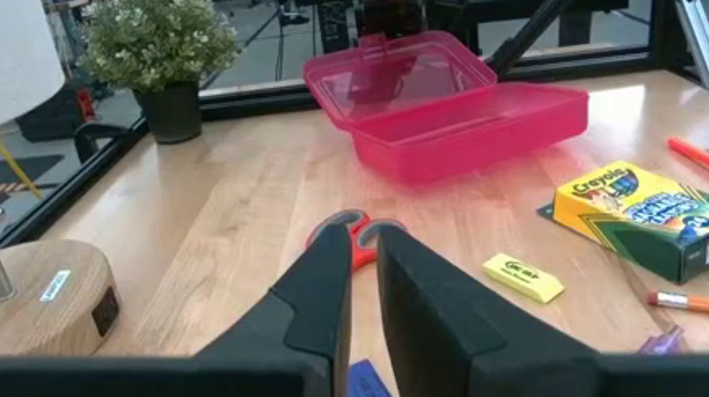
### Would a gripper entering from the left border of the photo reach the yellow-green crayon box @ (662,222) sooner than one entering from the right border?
no

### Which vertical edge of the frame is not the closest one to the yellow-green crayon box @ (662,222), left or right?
left

